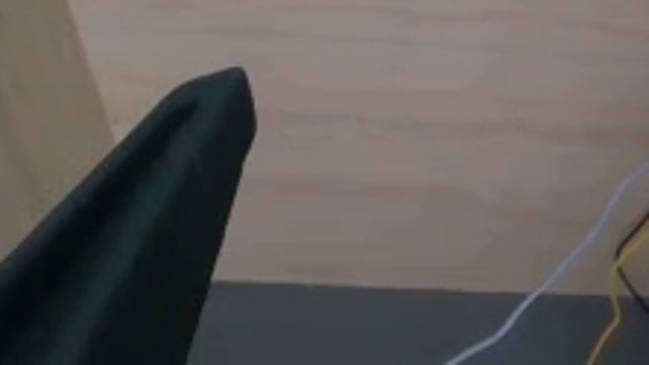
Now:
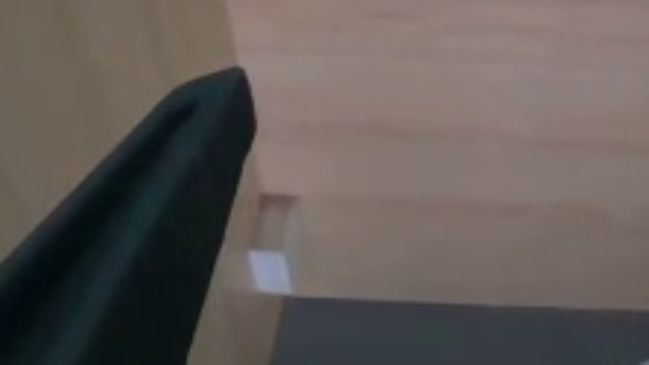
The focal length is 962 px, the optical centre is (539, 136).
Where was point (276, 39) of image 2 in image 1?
[114, 18]
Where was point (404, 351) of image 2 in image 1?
[275, 331]
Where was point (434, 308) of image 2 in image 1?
[308, 289]
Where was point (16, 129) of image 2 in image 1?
out of view
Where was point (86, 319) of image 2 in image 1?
on the gripper
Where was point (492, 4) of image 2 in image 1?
out of view
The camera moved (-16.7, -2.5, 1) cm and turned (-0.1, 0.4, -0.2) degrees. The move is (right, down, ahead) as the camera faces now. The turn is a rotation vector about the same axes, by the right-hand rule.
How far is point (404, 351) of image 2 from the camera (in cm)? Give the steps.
In image 1: (275, 331)
Lens distortion: small
Corrected for the turn = (275, 331) rotated by (0.1, -0.4, 0.2) degrees = (267, 329)
Disparity in x = 267 - 404 = -137 px
Pixels from centre = 267 - 539 = -272 px
Depth = (focal length · move right - pixels from centre · move ahead) / disparity = (962 · (-16.7) - (-272) · 1) / (-137) = (-16065.4 - (-272)) / (-137) = -15793.4 / (-137) = 115.3 cm
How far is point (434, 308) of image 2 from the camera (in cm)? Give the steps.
In image 1: (308, 289)
Lens distortion: small
Corrected for the turn = (308, 289) rotated by (0.1, -0.4, 0.2) degrees = (300, 287)
Disparity in x = 300 - 434 = -134 px
Pixels from centre = 300 - 539 = -239 px
Depth = (focal length · move right - pixels from centre · move ahead) / disparity = (962 · (-16.7) - (-239) · 1) / (-134) = (-16065.4 - (-239)) / (-134) = -15826.4 / (-134) = 118.1 cm
